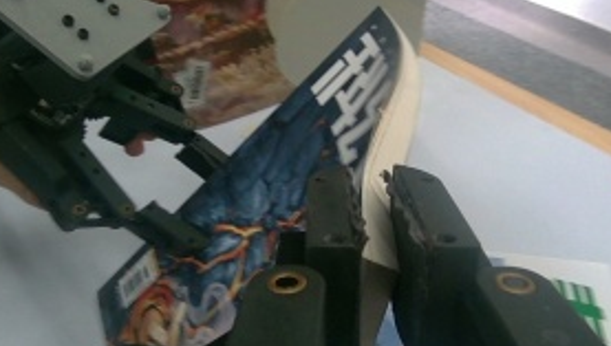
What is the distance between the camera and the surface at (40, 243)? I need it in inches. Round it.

15 in

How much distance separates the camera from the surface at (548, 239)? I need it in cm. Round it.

36 cm

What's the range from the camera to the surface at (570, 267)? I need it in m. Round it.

0.32 m

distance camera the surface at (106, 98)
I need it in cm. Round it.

25 cm

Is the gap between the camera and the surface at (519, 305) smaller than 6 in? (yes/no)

yes

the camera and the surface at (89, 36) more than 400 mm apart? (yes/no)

no

